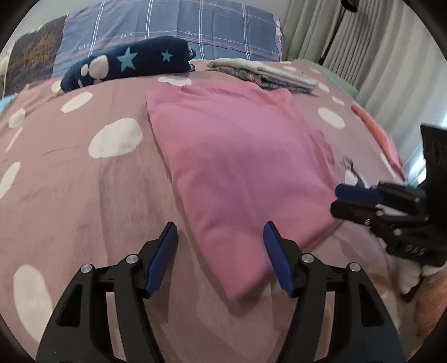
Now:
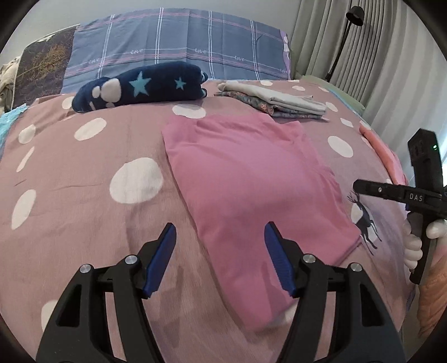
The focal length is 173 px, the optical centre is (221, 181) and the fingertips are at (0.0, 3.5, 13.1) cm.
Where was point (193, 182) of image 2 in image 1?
[174, 138]
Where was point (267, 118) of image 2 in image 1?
[254, 86]
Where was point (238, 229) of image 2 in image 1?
[220, 182]
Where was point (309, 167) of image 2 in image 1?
[297, 127]
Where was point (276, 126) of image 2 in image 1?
[264, 92]
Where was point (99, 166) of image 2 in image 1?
[81, 130]
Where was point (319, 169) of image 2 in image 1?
[309, 131]
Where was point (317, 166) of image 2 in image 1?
[307, 128]
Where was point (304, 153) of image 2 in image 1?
[293, 115]
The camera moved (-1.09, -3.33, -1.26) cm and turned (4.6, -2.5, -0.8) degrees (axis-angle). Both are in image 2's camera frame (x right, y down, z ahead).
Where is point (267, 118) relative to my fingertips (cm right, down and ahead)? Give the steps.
Same point in image 1: (254, 86)
Lens distortion: too large to triangulate
Depth ≈ 30.4 cm
Right of the camera ≈ 8.7 cm
Down from the camera ≈ -12.0 cm
Offset = (right, down, depth) - fingertips = (8.7, -12.0, 30.4) - (0.0, 3.5, 13.1) = (8.7, -15.5, 17.3) cm
If I closed now, would that point be between the fingertips? no
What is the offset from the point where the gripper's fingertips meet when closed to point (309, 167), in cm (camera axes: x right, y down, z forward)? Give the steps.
Same point in image 1: (297, 127)
Lens distortion: too large to triangulate
Depth ≈ 22.2 cm
Right of the camera ≈ 12.6 cm
Down from the camera ≈ -1.9 cm
Offset = (right, down, depth) - fingertips = (12.6, -1.9, 22.2) - (0.0, 3.5, 13.1) = (12.6, -5.4, 9.1) cm
If I closed now, would that point be between the fingertips? no
